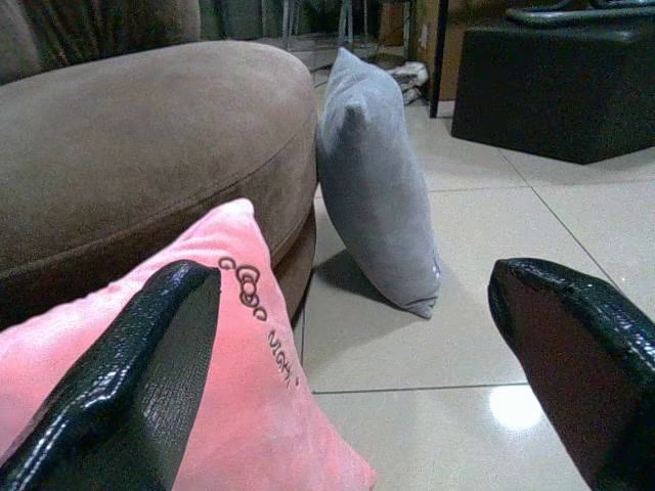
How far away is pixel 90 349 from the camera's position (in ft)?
0.212

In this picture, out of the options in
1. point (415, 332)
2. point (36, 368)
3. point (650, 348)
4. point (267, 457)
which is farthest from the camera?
point (415, 332)

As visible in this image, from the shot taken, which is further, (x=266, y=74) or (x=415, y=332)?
(x=415, y=332)

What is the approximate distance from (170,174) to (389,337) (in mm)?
438

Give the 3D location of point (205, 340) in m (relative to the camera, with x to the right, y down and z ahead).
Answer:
(-0.027, 0.022, 0.093)

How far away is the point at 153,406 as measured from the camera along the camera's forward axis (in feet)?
0.214

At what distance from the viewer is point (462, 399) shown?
1.862ft

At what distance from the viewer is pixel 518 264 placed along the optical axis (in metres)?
0.092

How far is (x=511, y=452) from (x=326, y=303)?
34.9 centimetres

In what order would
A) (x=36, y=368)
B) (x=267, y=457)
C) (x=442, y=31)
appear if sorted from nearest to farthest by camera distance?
(x=36, y=368) < (x=267, y=457) < (x=442, y=31)

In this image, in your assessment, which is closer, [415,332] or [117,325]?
[117,325]

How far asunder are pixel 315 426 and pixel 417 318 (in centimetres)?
34.2

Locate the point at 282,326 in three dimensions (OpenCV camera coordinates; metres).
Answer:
(-0.036, 0.071, 0.353)

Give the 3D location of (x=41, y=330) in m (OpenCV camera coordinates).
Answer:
(-0.179, 0.055, 0.264)

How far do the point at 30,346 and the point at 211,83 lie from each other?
32.3 centimetres

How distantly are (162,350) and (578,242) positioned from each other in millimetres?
925

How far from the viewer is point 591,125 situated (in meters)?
1.008

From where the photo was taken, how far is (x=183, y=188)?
359 mm

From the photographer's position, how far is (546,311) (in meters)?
0.080

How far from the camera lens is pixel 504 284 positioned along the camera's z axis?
97 millimetres

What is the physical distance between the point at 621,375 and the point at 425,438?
1.720 feet

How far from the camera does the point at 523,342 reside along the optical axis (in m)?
0.092

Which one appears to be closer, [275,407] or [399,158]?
[275,407]
